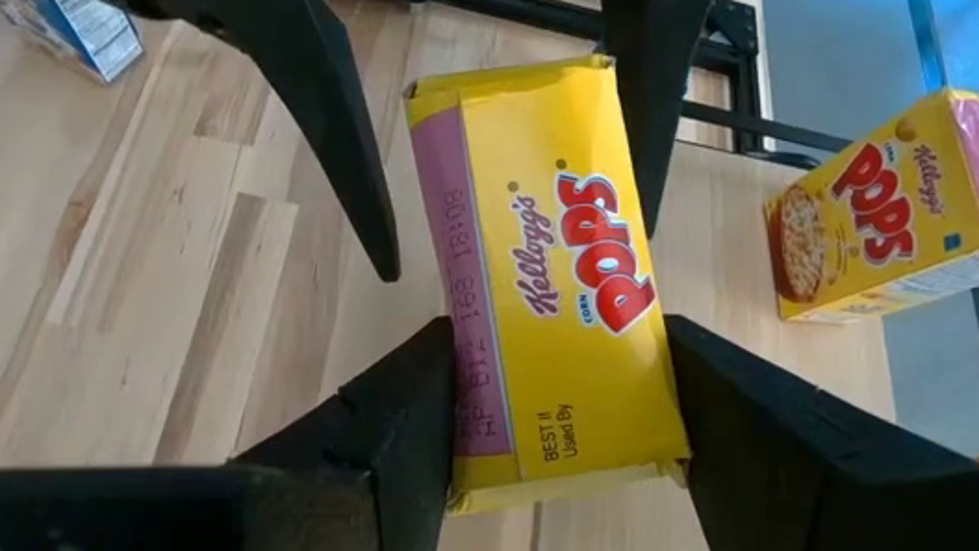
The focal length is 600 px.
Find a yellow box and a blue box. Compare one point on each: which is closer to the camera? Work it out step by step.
Yellow box: at (926, 217), depth: about 25.0 cm
Blue box: at (76, 25), depth: about 38.7 cm
Comparison: 25.0 < 38.7
Closer: yellow box
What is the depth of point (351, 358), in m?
0.413
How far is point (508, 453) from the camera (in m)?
0.085
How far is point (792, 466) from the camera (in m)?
0.064
